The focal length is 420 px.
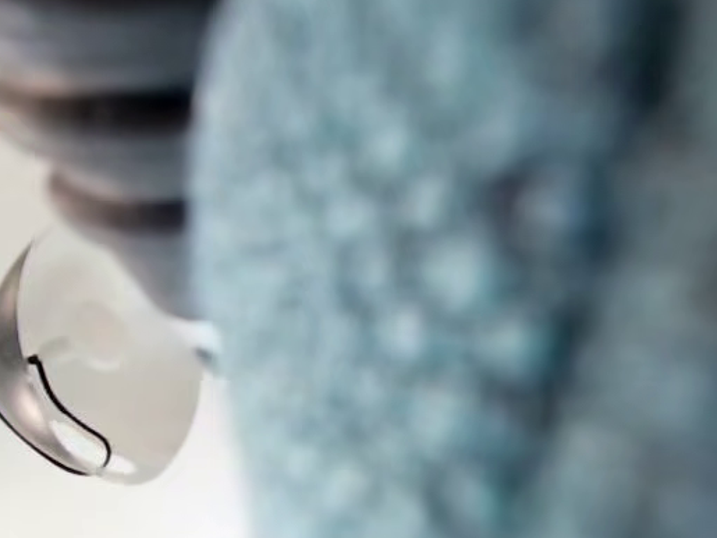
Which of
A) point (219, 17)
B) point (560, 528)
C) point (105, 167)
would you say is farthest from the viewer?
point (105, 167)

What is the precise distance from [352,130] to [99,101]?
4.8cm

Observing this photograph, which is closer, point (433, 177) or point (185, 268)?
point (433, 177)

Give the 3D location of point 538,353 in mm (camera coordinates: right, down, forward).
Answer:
(15, 7, 35)

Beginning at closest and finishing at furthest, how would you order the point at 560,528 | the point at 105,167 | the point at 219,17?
the point at 560,528 < the point at 219,17 < the point at 105,167

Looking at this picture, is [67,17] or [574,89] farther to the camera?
[67,17]

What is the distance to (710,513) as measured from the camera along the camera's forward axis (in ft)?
0.101

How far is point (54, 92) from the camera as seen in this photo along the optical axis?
7.2 cm

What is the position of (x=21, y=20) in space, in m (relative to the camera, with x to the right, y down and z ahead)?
(-0.049, -0.036, 0.064)

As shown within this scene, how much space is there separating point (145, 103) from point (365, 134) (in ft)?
0.137

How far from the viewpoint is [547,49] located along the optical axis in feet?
0.117

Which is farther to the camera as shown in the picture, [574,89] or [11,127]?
[11,127]

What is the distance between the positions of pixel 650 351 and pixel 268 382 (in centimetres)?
4.5

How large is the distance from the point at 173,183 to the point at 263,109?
30 millimetres

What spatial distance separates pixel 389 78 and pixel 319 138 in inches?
0.42

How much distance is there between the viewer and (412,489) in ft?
0.159

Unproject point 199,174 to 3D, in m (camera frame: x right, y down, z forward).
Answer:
(-0.024, -0.014, 0.066)

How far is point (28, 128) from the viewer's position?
0.251 ft

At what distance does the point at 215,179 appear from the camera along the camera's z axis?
63 millimetres

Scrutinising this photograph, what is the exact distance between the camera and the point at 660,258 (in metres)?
0.035

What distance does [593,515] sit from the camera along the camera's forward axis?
0.036 m

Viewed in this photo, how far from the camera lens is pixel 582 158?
3.2cm

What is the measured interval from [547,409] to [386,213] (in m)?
0.024
